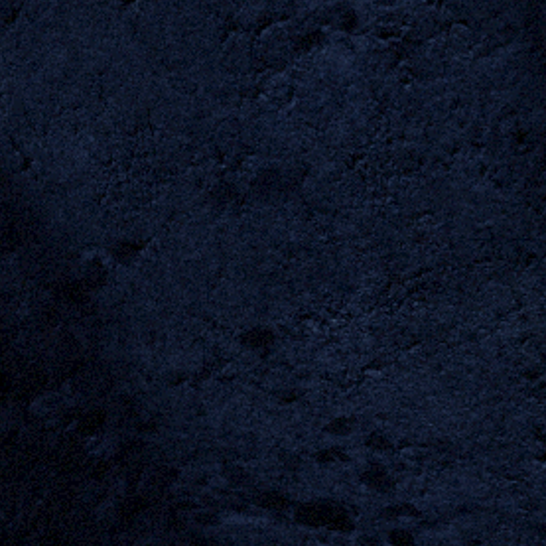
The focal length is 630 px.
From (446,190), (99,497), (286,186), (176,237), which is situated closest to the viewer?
(446,190)

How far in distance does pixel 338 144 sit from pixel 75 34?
1.13 metres

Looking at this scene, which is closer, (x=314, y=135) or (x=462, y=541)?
(x=314, y=135)

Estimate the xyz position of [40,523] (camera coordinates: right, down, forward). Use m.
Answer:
(-1.16, 1.25, 2.91)

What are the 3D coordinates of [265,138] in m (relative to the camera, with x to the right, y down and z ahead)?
(-0.05, -0.49, 2.46)

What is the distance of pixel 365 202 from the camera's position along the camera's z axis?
8.00ft

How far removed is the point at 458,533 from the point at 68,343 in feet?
6.66

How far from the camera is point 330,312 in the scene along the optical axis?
2.66 metres

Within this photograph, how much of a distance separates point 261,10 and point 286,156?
1.66ft

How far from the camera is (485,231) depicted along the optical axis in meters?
2.36

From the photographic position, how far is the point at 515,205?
2297 millimetres

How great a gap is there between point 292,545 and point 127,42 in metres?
2.55

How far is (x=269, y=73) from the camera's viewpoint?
2359 mm

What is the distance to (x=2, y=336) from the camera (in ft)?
9.29

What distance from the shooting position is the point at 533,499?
8.93 feet

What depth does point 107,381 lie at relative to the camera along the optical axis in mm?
3224

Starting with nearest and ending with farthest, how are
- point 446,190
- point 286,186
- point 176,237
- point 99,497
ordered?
1. point 446,190
2. point 286,186
3. point 176,237
4. point 99,497

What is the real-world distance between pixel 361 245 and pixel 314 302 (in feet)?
1.05

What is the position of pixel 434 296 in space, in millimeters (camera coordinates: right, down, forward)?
(583, 101, 2503)

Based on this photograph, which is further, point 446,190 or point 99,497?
point 99,497

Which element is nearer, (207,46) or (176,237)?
(207,46)

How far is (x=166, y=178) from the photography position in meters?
2.64

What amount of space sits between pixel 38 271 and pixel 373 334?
63.4 inches
